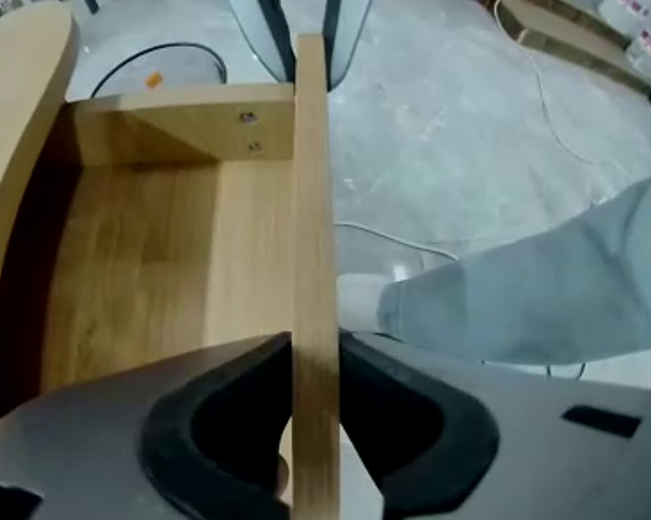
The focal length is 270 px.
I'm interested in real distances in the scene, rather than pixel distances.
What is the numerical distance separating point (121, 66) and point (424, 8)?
3.842ft

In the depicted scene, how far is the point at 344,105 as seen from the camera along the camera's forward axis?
62.6 centimetres

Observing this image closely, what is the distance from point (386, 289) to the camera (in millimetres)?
494

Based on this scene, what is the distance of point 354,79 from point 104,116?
2.349 feet

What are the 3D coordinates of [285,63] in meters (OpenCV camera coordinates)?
(-0.024, -0.122, 0.137)

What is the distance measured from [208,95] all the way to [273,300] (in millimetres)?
124

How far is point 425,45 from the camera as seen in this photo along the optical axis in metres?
0.721

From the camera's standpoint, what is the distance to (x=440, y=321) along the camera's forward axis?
0.380 metres

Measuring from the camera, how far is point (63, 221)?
5.78 inches

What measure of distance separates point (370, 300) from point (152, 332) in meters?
0.398

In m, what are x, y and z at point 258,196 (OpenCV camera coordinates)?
(-0.042, -0.039, 0.162)

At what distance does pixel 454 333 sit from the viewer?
35.5 cm

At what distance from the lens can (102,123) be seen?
126mm

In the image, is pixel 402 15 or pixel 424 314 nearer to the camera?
pixel 424 314

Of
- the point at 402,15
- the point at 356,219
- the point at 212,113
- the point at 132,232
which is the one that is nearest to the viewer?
the point at 212,113

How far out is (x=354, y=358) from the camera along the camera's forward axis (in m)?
0.093

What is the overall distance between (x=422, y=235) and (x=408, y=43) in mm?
696

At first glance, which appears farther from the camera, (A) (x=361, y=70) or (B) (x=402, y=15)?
(B) (x=402, y=15)

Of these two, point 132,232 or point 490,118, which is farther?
point 490,118

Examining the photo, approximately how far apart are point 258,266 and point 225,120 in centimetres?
8.9

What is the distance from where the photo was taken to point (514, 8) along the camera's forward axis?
759 mm

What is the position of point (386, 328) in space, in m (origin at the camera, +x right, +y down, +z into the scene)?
(0.103, 0.117, 0.456)

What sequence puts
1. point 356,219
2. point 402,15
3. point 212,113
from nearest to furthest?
point 212,113 < point 356,219 < point 402,15
